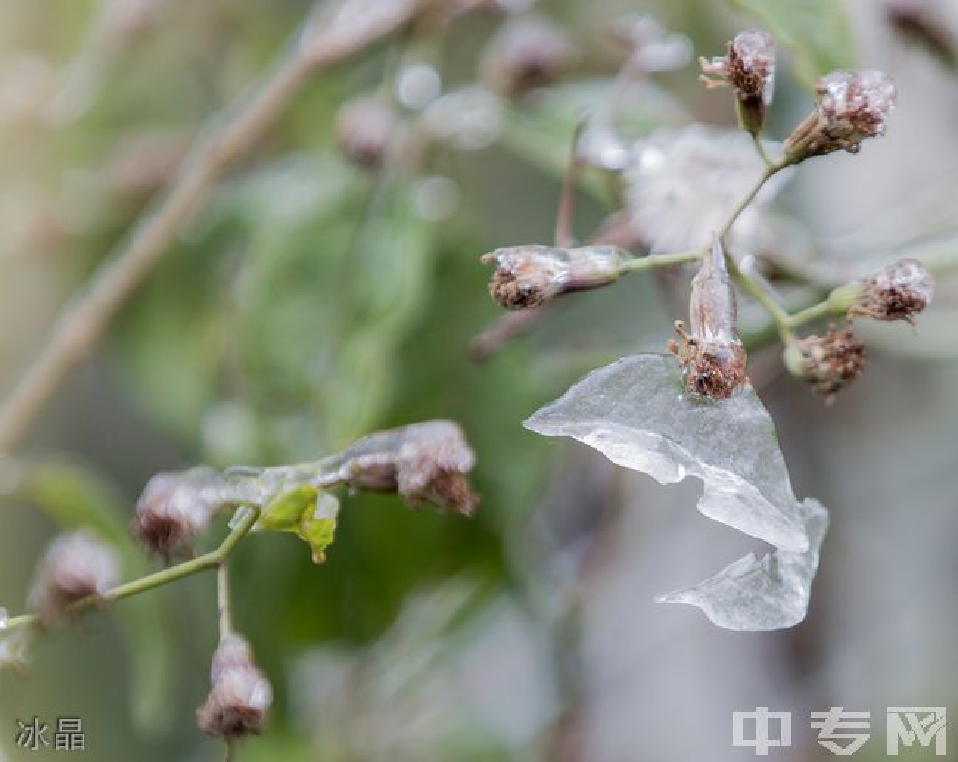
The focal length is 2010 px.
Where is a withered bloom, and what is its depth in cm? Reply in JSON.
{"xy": [712, 332], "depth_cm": 13.5}
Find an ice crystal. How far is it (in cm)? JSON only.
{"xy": [725, 470], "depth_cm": 13.0}
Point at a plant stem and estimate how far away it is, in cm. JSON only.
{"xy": [661, 261], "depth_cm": 14.3}
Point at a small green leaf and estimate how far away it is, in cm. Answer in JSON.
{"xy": [320, 526], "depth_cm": 14.0}
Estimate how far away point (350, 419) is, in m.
0.180
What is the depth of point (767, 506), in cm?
13.0
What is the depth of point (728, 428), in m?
0.132
